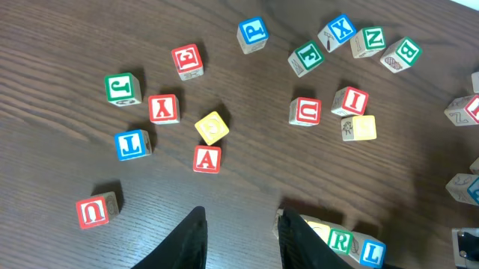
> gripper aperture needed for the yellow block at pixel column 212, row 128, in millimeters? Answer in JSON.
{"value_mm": 30}
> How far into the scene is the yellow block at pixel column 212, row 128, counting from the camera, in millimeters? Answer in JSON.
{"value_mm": 285}
